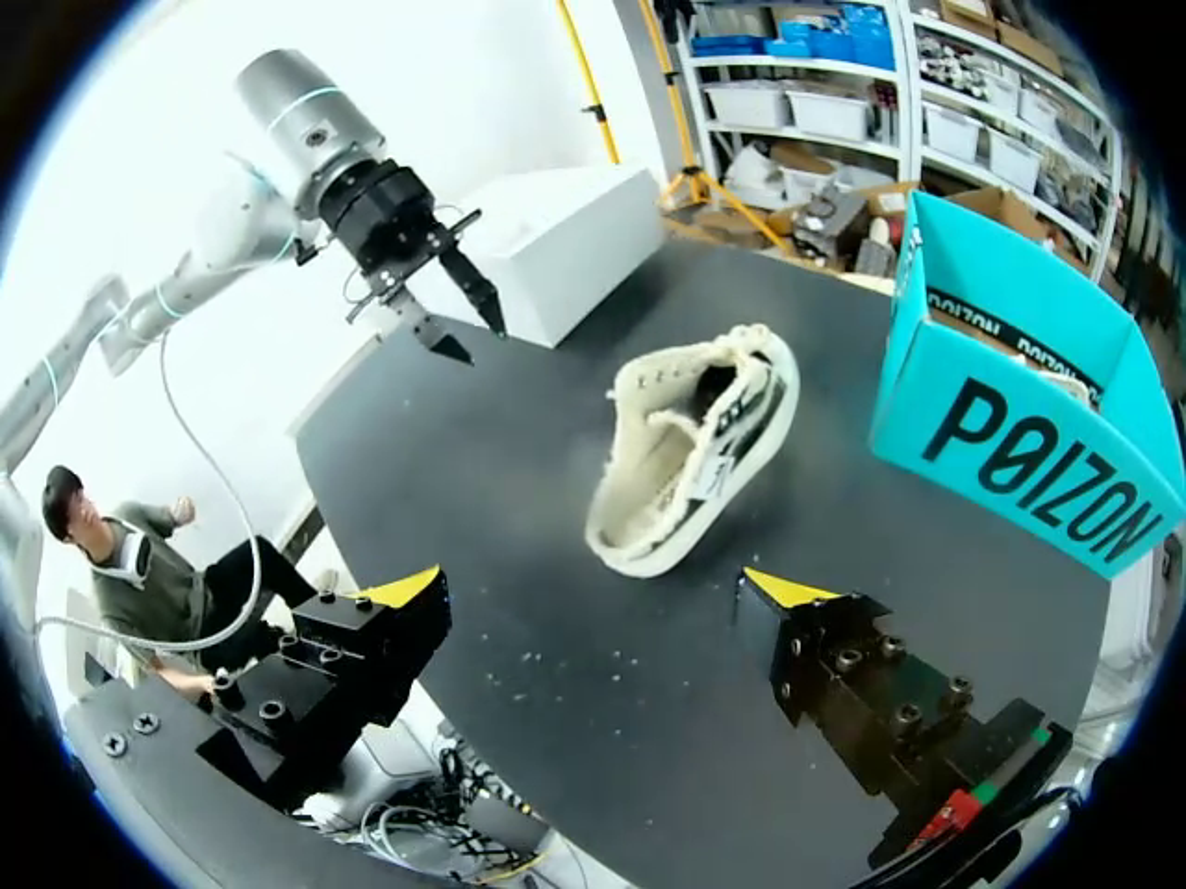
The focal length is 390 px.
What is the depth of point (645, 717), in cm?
23.1
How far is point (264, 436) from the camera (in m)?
1.170
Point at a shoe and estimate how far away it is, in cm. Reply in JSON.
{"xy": [693, 454], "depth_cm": 26.1}
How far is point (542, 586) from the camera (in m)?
0.316
